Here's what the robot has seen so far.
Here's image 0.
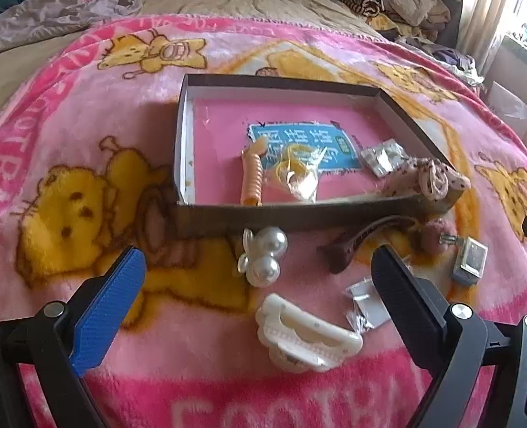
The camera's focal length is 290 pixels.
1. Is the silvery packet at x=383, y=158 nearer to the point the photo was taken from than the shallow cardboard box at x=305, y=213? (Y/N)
N
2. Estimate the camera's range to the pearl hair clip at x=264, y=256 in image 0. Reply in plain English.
The distance from the camera to the pearl hair clip at x=264, y=256 in image 0 comes out to 21.1 centimetres.
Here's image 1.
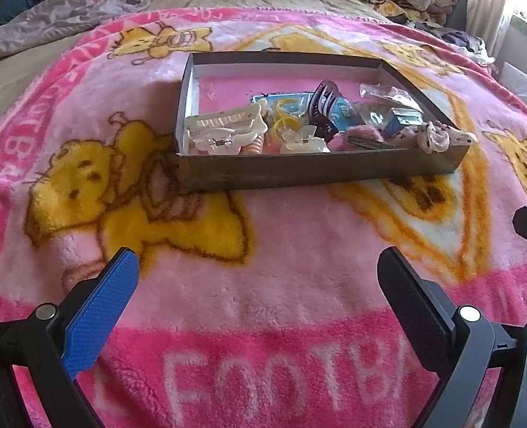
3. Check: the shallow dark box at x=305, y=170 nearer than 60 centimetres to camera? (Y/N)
Y
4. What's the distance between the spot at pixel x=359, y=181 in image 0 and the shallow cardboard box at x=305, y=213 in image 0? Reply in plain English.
Straight-line distance, the spot at pixel x=359, y=181 in image 0 to the shallow cardboard box at x=305, y=213 in image 0: 11.2 centimetres.
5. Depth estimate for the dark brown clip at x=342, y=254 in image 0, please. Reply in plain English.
Along the camera's viewing axis, the dark brown clip at x=342, y=254 in image 0 is 22.2 centimetres out.
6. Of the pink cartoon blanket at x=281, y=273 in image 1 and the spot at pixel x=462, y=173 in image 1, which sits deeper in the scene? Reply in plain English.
Depth comparison of the pink cartoon blanket at x=281, y=273 in image 1 and the spot at pixel x=462, y=173 in image 1: the farther is the spot at pixel x=462, y=173 in image 1.
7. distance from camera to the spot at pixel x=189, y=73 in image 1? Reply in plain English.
In camera coordinates, the spot at pixel x=189, y=73 in image 1 has a depth of 33.0 centimetres.
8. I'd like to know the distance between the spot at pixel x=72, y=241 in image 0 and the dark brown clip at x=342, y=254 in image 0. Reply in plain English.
A string stretched from the spot at pixel x=72, y=241 in image 0 to the dark brown clip at x=342, y=254 in image 0 would measure 21.5 centimetres.
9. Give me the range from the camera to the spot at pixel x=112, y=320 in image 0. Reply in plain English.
The depth of the spot at pixel x=112, y=320 in image 0 is 8.2 centimetres.
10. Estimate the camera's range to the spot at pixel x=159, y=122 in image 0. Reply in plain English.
Relative to the camera, the spot at pixel x=159, y=122 in image 0 sits at a depth of 32.0 centimetres.
